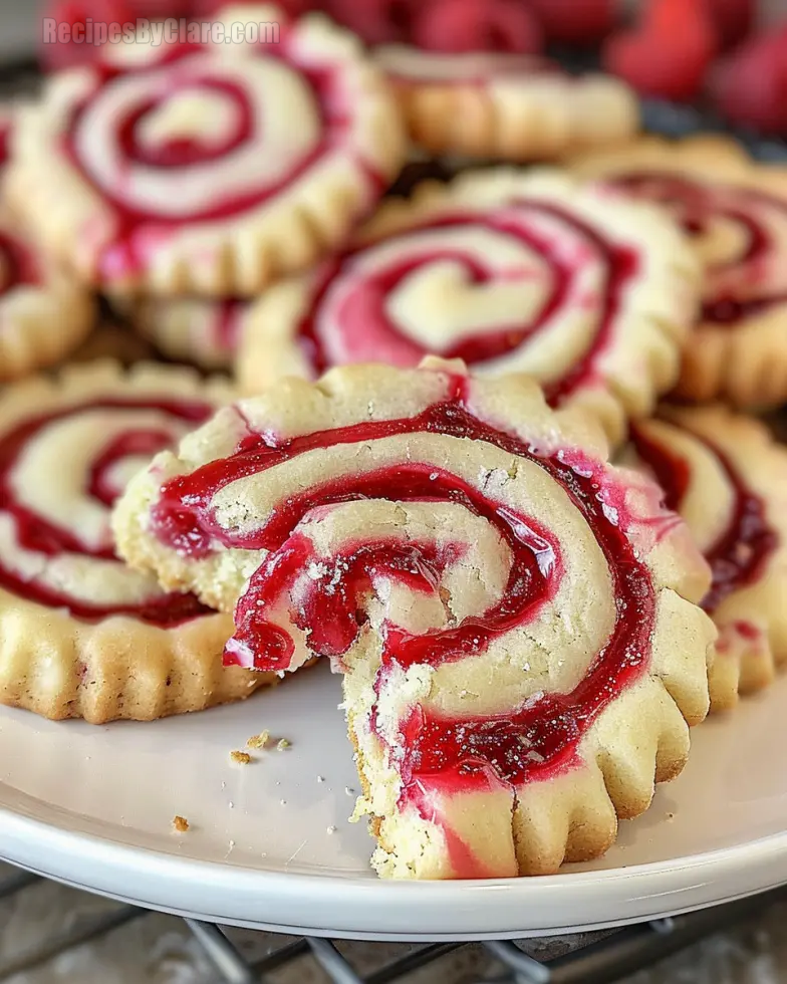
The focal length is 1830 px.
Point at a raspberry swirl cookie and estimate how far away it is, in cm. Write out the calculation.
Location: (448, 602)
Edges: (215, 418), (673, 775)
Size in pixels = sqrt((673 - 215)**2 + (775 - 418)**2) = 581 px
Real size ~ 6.3 cm
Depth = focal length * real size / size in pixels = 1830 * 6.3 / 581 = 19.8 cm
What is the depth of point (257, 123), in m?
0.279
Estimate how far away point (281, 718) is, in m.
0.214
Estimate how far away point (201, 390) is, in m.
0.262
